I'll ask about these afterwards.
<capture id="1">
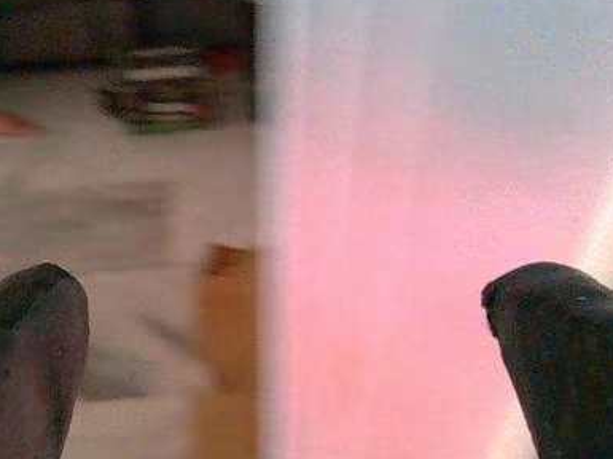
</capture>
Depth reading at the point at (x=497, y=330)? 107 mm.
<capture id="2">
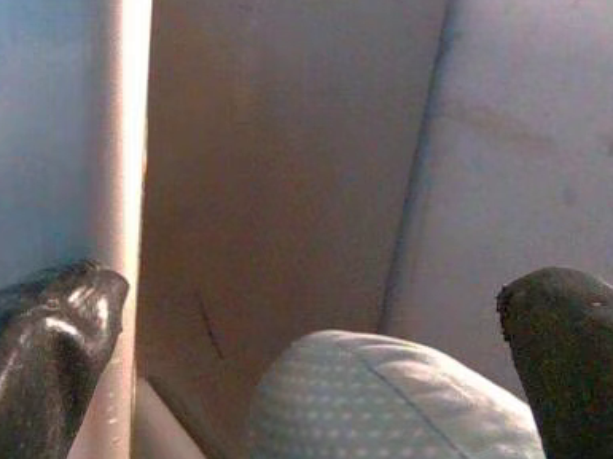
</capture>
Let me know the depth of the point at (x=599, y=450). 78 mm.
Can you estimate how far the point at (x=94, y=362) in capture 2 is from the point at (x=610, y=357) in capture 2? 66 mm.
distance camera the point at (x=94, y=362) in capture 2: 87 mm.
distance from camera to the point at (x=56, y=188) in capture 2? 96 mm.
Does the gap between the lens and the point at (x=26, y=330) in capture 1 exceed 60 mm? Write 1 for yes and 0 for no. 1
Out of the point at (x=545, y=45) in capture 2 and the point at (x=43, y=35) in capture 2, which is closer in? The point at (x=43, y=35) in capture 2.
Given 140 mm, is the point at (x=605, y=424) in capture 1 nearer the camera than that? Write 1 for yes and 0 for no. 1
